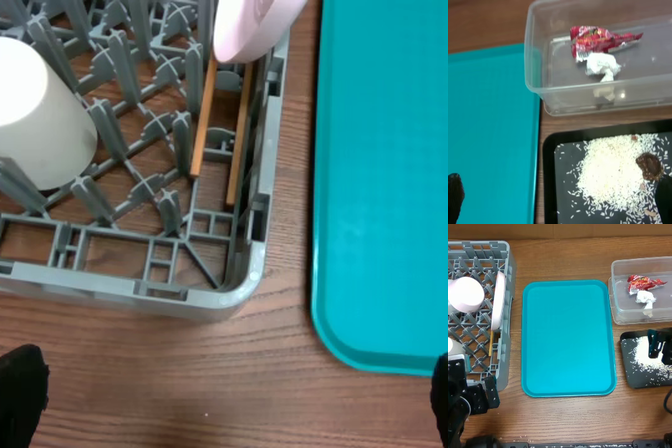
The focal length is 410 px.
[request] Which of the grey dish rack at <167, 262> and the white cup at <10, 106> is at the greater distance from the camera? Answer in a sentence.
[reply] The grey dish rack is deeper.
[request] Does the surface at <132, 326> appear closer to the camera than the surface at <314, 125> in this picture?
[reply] Yes.
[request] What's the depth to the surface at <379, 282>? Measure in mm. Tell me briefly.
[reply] Depth: 333mm.
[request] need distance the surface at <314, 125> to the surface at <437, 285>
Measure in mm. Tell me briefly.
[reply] About 176mm apart.
